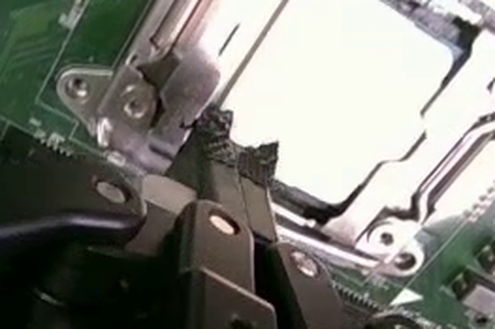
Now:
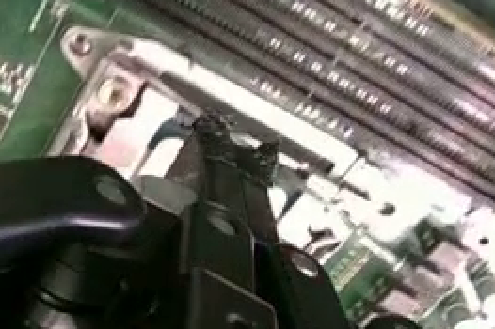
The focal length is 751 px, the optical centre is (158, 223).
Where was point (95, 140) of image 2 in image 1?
out of view
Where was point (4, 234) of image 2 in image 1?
on the gripper
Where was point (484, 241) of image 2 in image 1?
out of view
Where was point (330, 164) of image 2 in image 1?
out of view
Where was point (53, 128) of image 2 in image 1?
out of view
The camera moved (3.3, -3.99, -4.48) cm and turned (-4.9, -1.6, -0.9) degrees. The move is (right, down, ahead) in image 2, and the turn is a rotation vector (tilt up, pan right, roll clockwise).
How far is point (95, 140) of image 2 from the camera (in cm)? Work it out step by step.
Match in image 1: out of view, so can't triangulate
Depth by eye ≈ 19.1 cm
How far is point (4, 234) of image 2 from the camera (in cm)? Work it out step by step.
Match in image 1: it moves with the camera, so can't triangulate
Depth by eye ≈ 9.4 cm
